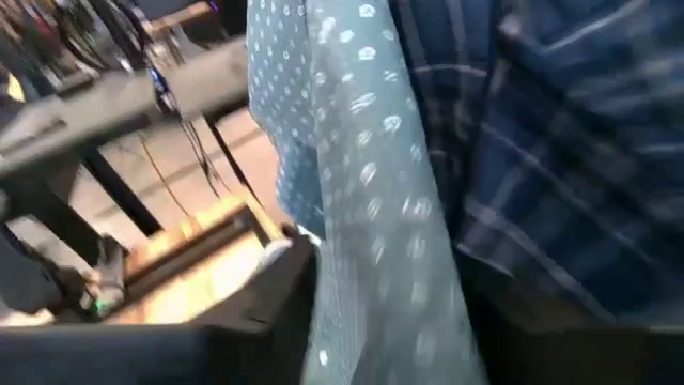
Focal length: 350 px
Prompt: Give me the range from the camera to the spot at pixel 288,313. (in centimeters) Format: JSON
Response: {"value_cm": 6.9}

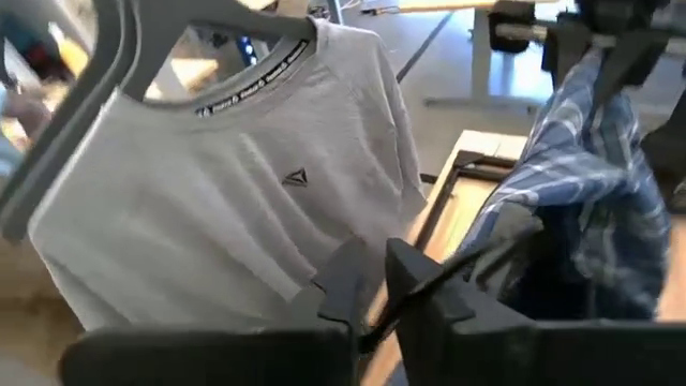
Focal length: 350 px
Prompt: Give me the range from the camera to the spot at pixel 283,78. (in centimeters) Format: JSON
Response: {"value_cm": 39.8}

